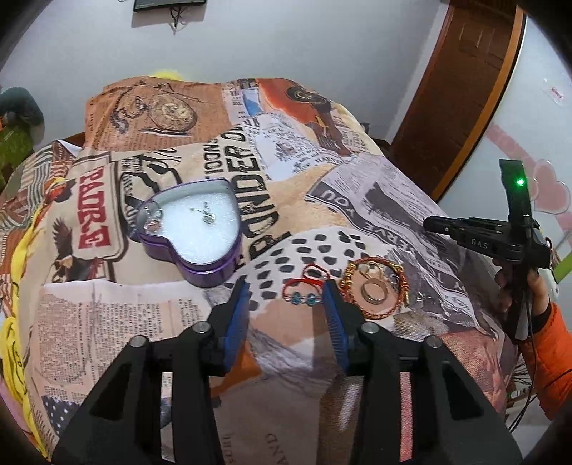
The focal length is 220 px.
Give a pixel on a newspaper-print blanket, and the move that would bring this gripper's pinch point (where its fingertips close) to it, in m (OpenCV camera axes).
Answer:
[321, 200], offset (0.037, -0.066, 0.095)

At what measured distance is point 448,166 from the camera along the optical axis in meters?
1.44

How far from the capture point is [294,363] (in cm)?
10.9

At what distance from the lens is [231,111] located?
0.55 metres

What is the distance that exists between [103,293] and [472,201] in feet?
4.59

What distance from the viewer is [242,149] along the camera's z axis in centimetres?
30.1

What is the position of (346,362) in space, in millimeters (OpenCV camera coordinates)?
(22, 48, 68)

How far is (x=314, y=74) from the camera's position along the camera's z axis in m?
1.26

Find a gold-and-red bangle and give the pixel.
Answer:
[379, 313]

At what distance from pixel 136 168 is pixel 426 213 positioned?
43.8 cm

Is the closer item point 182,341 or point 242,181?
point 182,341

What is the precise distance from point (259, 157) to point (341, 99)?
5.307ft

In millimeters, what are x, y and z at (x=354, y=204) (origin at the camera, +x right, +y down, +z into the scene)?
(78, -30, 243)

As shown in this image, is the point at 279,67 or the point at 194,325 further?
the point at 279,67

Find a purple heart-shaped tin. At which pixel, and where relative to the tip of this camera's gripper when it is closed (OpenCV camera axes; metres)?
[193, 229], offset (-0.080, -0.036, 0.046)

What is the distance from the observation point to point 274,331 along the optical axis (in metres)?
0.12

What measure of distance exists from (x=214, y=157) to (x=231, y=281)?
0.17 meters

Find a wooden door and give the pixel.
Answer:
(461, 89)

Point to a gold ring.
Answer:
(373,292)

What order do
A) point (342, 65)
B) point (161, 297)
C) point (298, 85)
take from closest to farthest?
point (161, 297)
point (298, 85)
point (342, 65)

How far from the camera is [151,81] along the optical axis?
1.390 feet

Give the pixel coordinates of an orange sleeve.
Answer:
(547, 340)

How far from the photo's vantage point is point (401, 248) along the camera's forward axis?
19.8cm
